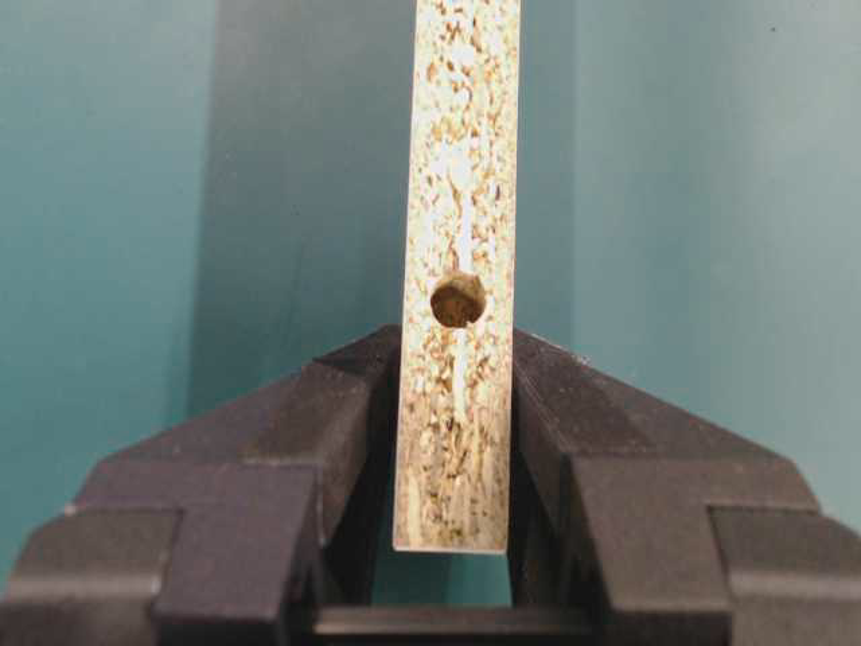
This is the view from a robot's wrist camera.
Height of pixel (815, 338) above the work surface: 0.0 cm.
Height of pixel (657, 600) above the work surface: 10.4 cm.
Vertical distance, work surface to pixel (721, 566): 10.2 cm.
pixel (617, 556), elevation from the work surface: 10.0 cm.
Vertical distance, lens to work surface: 16.6 cm.
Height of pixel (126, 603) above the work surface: 10.3 cm.
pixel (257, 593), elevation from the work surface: 10.2 cm.
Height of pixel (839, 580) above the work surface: 10.4 cm.
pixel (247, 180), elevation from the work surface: 0.0 cm.
